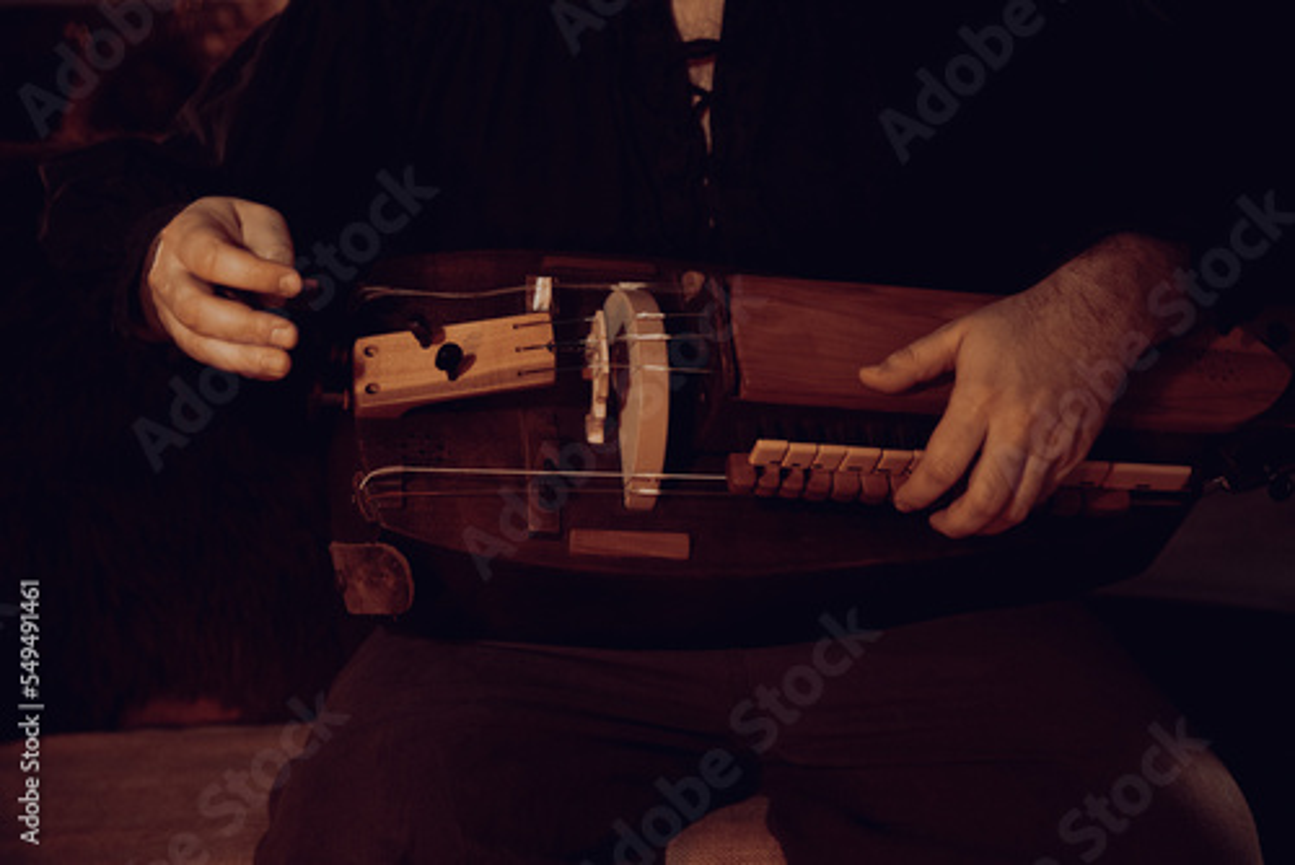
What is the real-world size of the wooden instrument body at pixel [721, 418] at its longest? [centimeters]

~51.0 centimeters

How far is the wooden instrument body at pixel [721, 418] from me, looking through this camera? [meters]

~0.571 meters

